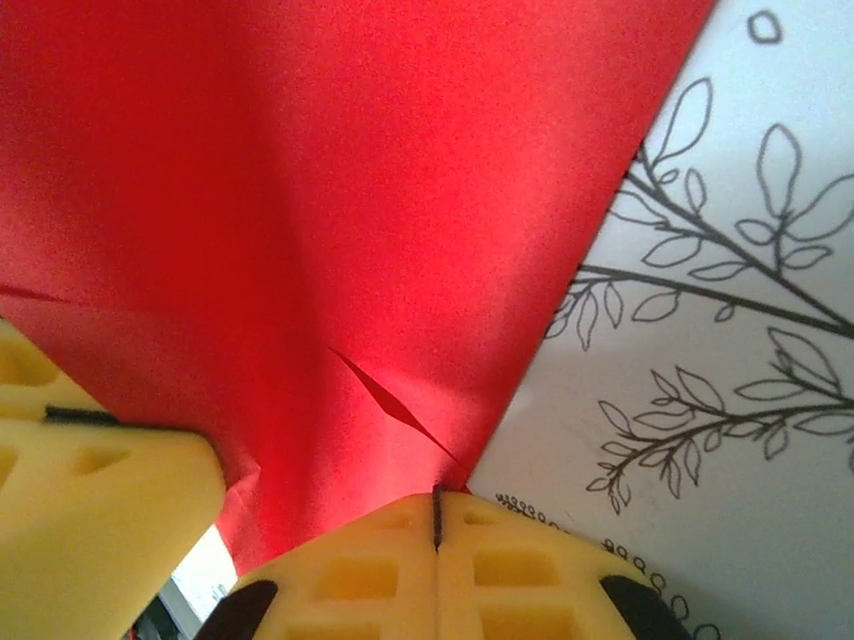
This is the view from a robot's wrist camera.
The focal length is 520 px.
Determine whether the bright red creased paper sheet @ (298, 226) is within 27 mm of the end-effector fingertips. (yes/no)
no
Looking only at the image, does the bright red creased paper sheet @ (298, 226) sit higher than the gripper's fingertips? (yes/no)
yes
